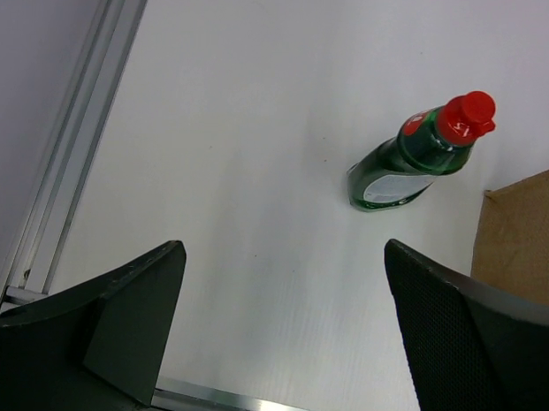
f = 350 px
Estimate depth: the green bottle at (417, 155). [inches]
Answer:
Around 9.7 in
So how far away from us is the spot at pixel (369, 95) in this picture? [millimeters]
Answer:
Around 427 mm
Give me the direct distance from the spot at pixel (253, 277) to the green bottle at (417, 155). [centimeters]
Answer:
Around 22.4 cm
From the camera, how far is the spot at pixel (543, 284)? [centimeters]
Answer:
Around 28.4 cm
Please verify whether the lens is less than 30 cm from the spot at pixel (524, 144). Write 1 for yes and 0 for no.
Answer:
0
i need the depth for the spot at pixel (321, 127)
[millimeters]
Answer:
Around 421 mm
